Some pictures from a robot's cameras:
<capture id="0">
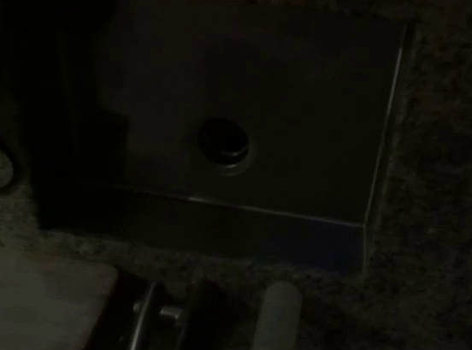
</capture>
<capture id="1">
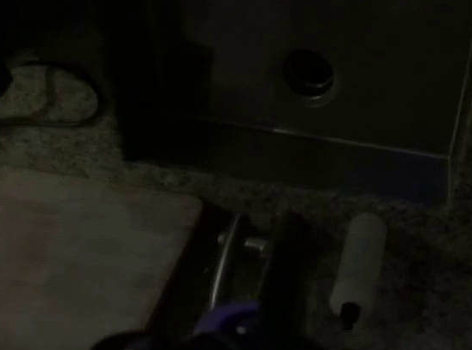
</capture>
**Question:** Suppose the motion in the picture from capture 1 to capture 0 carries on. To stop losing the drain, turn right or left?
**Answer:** left

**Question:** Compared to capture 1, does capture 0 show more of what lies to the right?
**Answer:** yes

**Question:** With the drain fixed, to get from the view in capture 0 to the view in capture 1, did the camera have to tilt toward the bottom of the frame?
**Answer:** yes

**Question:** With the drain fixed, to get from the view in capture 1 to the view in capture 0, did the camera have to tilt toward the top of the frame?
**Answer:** yes

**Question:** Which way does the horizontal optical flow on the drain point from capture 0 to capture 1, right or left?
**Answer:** right

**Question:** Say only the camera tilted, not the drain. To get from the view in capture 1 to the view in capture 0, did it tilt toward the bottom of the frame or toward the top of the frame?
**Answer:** toward the top of the frame

